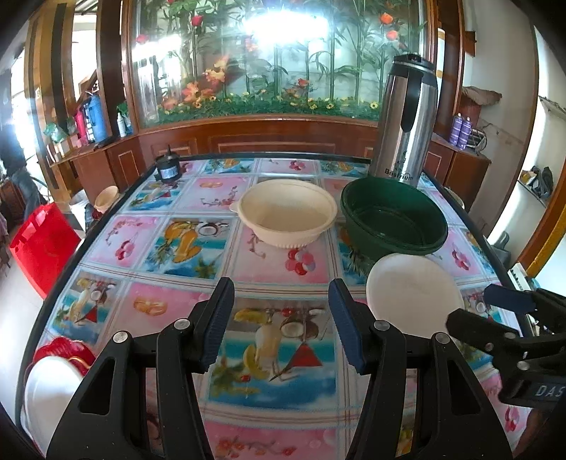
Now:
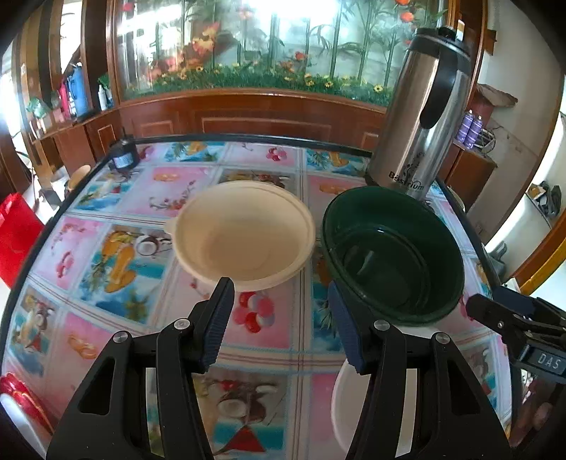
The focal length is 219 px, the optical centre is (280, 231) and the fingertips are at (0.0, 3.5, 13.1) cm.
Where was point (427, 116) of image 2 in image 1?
[405, 123]
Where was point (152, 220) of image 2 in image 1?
[208, 212]
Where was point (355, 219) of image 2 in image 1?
[362, 202]
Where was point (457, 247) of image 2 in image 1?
[442, 214]
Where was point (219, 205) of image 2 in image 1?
[266, 194]
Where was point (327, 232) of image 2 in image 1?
[345, 203]
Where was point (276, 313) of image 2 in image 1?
[316, 262]
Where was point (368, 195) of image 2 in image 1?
[369, 183]
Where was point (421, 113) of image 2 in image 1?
[401, 122]
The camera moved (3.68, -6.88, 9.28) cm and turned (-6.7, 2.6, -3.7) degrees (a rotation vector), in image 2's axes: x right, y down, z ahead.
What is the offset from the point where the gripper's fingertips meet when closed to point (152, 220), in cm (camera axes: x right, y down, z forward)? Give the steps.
Same point in image 1: (208, 212)
Lens distortion: too large to triangulate
Depth by eye ≈ 26.6 cm
Right of the camera ≈ -17.8 cm
Down from the camera ≈ -1.6 cm
Offset = (right, down, depth) - fingertips = (-17.8, -1.6, 26.6) - (0.0, 3.5, 13.1) = (-17.8, -5.1, 13.5) cm
Between the fingers? no
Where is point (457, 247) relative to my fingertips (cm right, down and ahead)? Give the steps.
Same point in image 1: (442, 214)
Lens distortion: too large to triangulate
Depth by eye ≈ 19.4 cm
Right of the camera ≈ 20.9 cm
Down from the camera ≈ 1.8 cm
Offset = (right, down, depth) - fingertips = (20.9, 1.8, 19.4) - (0.0, 3.5, 13.1) = (20.9, -1.7, 6.3) cm
Between the fingers? no
